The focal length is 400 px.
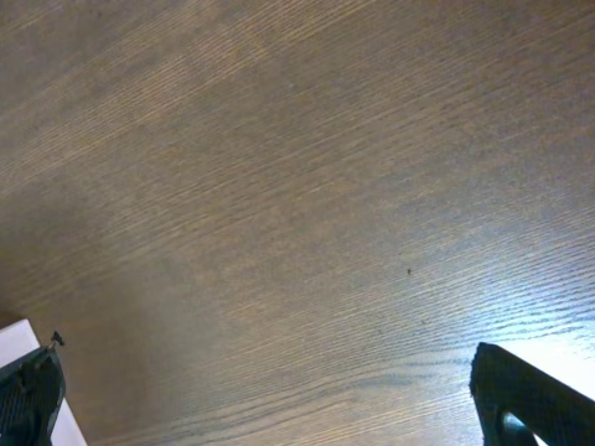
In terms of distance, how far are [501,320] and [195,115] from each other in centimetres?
28.2

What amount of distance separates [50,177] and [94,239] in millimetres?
67

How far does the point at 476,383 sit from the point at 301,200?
229 millimetres

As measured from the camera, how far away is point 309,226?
318 mm

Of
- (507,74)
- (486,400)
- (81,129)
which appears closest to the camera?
(486,400)

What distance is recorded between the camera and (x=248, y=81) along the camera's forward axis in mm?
309

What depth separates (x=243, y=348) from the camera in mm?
333

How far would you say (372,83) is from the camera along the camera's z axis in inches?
11.95

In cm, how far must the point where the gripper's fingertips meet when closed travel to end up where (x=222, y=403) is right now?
27.9

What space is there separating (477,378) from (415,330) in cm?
23.4

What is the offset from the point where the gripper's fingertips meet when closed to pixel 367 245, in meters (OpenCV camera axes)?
(0.063, -0.017, 0.223)

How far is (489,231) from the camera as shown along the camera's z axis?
310mm

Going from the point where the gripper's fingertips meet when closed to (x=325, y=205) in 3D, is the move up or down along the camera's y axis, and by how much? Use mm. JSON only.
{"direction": "up", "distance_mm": 48}

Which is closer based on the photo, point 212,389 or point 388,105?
point 388,105

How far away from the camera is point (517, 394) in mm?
83

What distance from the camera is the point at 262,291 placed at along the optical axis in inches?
12.85

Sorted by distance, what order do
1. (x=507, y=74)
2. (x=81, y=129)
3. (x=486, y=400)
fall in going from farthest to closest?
(x=81, y=129), (x=507, y=74), (x=486, y=400)

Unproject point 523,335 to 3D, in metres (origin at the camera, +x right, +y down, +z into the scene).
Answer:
(0.168, 0.084, 0.317)

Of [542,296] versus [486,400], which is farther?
[542,296]

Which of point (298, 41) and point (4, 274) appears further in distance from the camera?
point (4, 274)

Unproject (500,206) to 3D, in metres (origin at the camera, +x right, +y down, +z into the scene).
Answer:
(0.146, -0.012, 0.308)

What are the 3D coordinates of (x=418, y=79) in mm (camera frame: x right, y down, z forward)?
(87, -104, 301)

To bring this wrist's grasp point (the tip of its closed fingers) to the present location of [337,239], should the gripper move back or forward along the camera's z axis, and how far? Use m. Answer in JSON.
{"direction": "forward", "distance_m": 0.223}

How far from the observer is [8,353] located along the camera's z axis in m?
0.307

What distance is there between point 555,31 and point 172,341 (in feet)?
1.214

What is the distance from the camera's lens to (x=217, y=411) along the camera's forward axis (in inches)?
13.42

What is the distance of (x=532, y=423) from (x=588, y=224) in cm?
28.1
